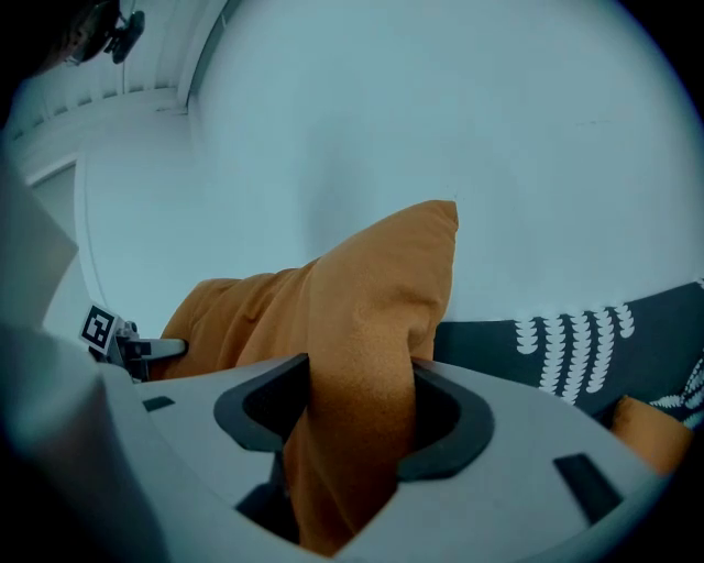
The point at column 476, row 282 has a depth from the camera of 12in.
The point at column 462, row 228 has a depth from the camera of 11in.
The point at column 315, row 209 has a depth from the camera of 18in.
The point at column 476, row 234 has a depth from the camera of 11in.
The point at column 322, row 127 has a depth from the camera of 13in.
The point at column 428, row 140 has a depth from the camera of 10in.
